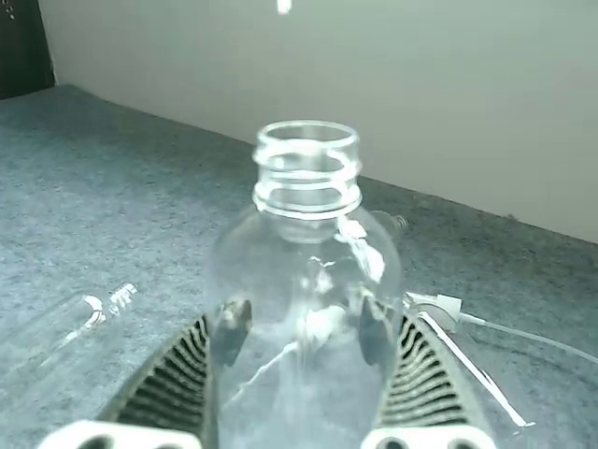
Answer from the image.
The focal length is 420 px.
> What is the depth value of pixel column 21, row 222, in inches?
It's about 14.3 inches away.
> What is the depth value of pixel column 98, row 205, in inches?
It's about 15.7 inches away.
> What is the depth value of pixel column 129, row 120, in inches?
It's about 23.2 inches away.
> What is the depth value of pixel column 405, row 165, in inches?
It's about 18.7 inches away.
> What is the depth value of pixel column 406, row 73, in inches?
It's about 16.9 inches away.
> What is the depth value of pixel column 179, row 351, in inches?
It's about 3.9 inches away.
